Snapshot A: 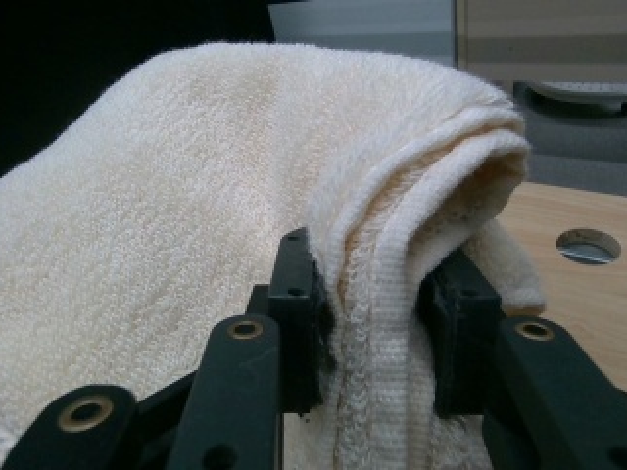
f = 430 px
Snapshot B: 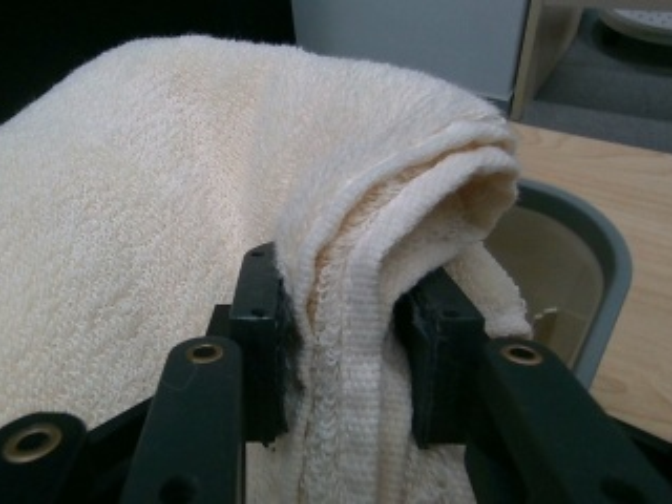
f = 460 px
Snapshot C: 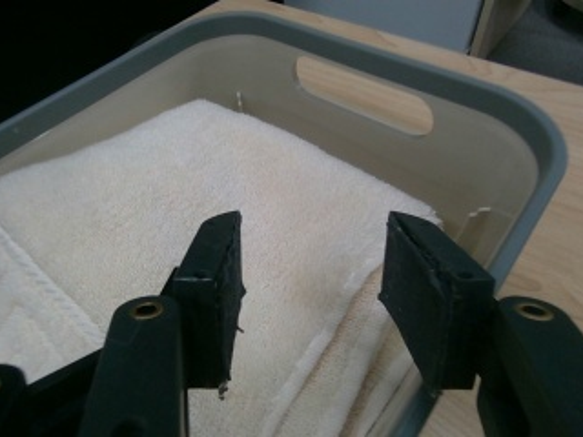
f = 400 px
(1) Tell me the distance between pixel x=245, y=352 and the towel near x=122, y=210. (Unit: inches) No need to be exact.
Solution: It comes to 3 inches.
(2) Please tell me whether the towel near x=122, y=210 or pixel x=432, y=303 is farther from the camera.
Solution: My answer is the towel near x=122, y=210.
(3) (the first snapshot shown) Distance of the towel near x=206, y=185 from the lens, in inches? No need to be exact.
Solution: It's roughly 4 inches from the lens.
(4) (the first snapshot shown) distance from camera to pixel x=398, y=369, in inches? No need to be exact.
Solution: It's roughly 3 inches from the lens.
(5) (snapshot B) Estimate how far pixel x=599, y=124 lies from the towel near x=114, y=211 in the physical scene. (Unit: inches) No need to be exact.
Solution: My estimate is 58 inches.
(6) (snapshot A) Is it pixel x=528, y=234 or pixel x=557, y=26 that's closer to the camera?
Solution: It looks like pixel x=528, y=234 is nearer.
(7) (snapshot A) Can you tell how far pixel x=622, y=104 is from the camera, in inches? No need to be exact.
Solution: About 62 inches.
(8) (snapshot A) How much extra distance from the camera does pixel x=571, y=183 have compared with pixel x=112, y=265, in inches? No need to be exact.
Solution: by 49 inches
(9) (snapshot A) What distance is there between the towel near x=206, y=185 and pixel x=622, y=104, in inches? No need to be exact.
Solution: 77 inches or so.
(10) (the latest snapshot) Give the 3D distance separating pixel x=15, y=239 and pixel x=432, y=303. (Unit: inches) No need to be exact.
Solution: That's roughly 5 inches.
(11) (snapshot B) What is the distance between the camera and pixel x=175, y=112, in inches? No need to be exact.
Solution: It's about 5 inches away.
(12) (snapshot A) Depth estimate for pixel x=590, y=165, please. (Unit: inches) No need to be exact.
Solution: It's 54 inches away.
